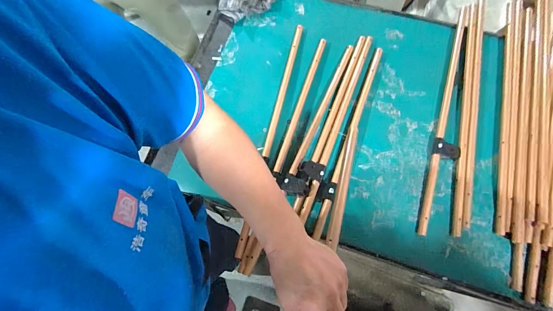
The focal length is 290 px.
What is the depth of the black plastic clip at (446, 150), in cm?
66.5
